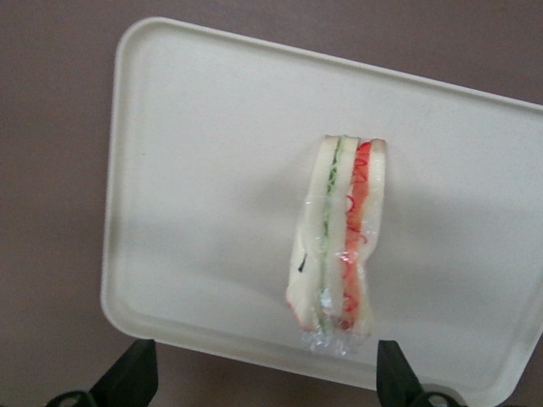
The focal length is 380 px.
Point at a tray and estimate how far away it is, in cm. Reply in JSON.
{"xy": [198, 162], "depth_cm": 30.0}
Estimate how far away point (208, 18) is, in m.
0.270
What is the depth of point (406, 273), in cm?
31.8
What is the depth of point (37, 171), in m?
0.311
